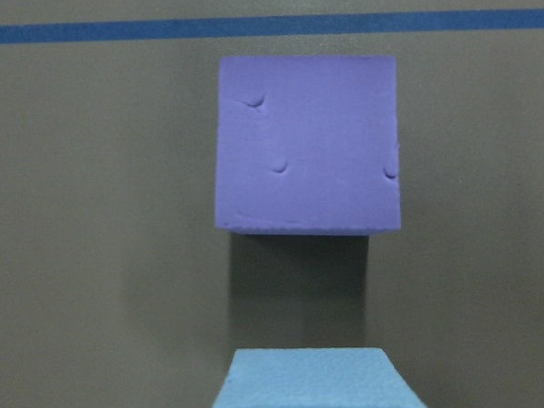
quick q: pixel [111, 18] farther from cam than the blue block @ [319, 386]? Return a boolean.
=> True
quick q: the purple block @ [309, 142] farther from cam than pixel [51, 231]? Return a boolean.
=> False
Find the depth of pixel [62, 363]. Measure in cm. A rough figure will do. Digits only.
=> 20
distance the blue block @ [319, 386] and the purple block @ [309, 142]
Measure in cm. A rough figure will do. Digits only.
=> 8
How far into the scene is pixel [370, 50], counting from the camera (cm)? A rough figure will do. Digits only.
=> 21
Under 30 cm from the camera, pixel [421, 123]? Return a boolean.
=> True
